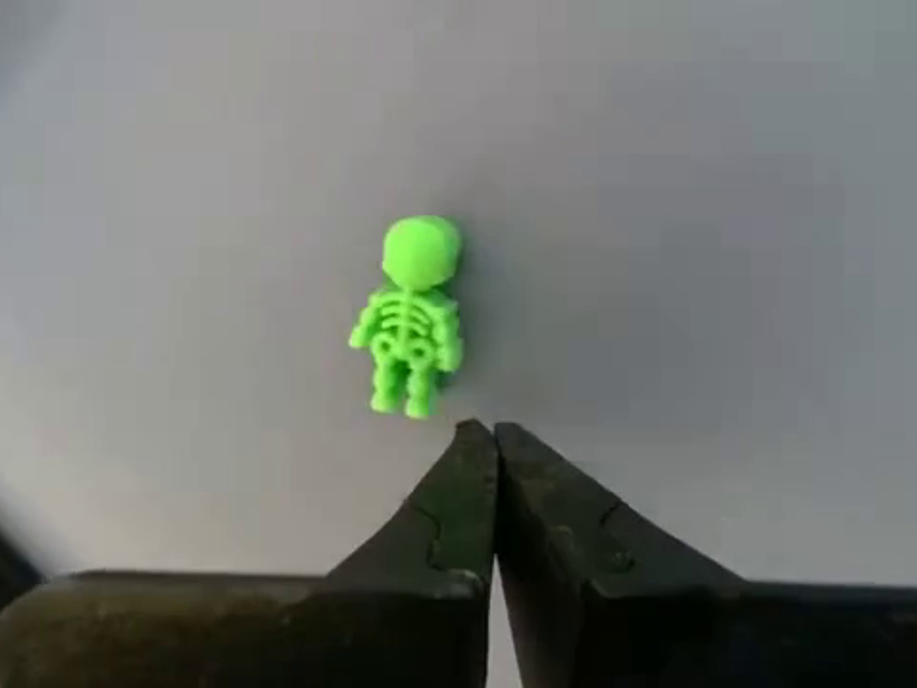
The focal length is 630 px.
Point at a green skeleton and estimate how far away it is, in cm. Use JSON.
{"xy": [414, 316], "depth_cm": 11.0}
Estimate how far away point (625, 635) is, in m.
0.050
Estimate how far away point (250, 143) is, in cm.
11.3
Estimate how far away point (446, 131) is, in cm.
10.3
